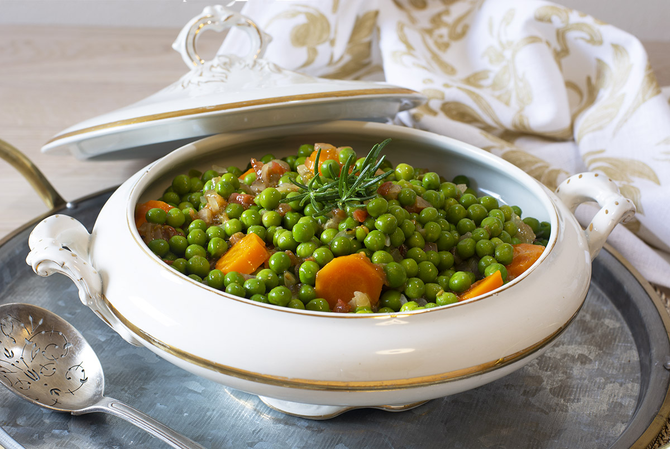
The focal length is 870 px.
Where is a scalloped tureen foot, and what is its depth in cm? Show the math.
Location: (328, 409)
Edge pixels: (261, 400), (426, 401)
Size in the image = sqrt((426 - 261)^2 + (401 - 400)^2) = 165 px
True size ≈ 7.7 cm
Distance = focal length * true size / size in the image = 870 * 7.7 / 165 = 40.6 cm
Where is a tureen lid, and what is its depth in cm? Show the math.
Location: (226, 99)
Edge pixels: (44, 145), (419, 94)
Size in the image = sqrt((419 - 44)^2 + (145 - 94)^2) = 378 px
True size ≈ 20.8 cm
Distance = focal length * true size / size in the image = 870 * 20.8 / 378 = 47.9 cm
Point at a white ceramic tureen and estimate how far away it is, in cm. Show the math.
Location: (328, 338)
Edge pixels: (37, 272), (585, 282)
Size in the image = sqrt((585 - 37)^2 + (282 - 272)^2) = 548 px
True size ≈ 23.0 cm
Distance = focal length * true size / size in the image = 870 * 23.0 / 548 = 36.5 cm
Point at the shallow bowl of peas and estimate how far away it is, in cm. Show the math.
Location: (338, 261)
Edge pixels: (28, 261), (586, 261)
Size in the image = 586 - 28 = 558 px
True size ≈ 26.2 cm
Distance = focal length * true size / size in the image = 870 * 26.2 / 558 = 40.8 cm
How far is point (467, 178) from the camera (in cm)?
49.5
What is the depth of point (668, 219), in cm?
54.3
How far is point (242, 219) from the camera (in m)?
0.444
